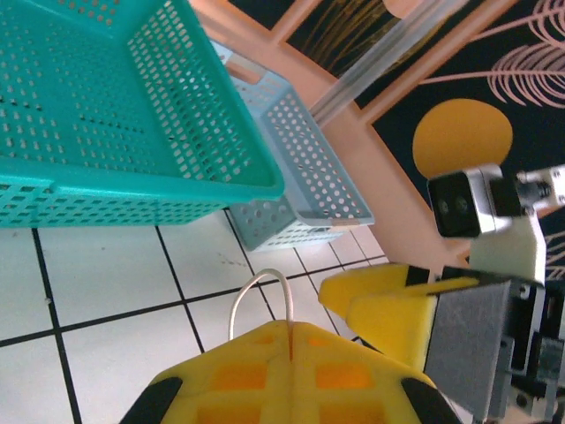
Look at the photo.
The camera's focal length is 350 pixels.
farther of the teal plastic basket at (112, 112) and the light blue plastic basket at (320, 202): the light blue plastic basket
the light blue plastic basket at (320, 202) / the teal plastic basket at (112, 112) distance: 32.2 cm
